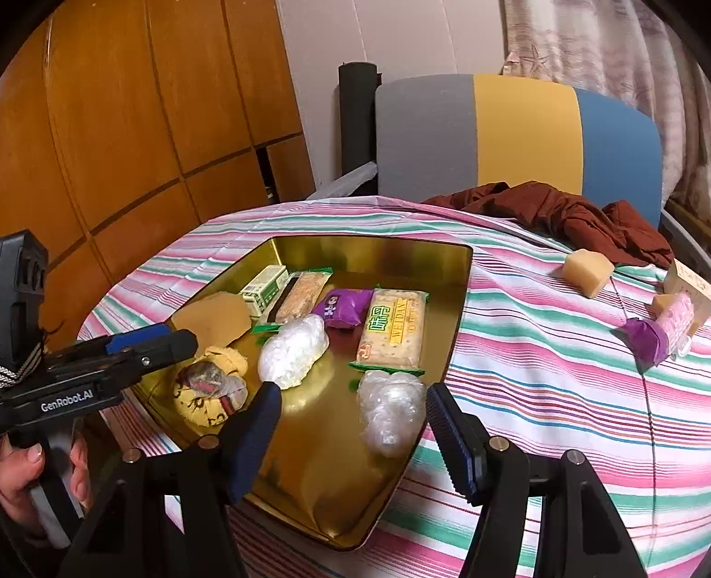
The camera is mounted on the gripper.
**Question:** I want the one farther from the camera, pixel <233, 370> or pixel <491, 430>.
**Answer:** pixel <233, 370>

**Question:** What's the camera depth reading for pixel <293, 467>?
**Answer:** 17 cm

**Question:** I'd like the distance from the camera to pixel <512, 297>.
**Answer:** 27 cm

**Question:** Give the depth of pixel <509, 443> relative to the camera.
**Answer:** 7 cm

**Question:** Between pixel <233, 370> and pixel <293, 467>, what's the distance?
**Answer:** 9 cm

**Question:** what depth is pixel <328, 474> at
**Answer:** 16 cm

**Question:** Need depth of pixel <470, 229> from the camera.
**Answer:** 41 cm

**Question:** How far apart, point to point, are pixel <509, 443> and pixel <470, 229>?
**Answer:** 39 cm

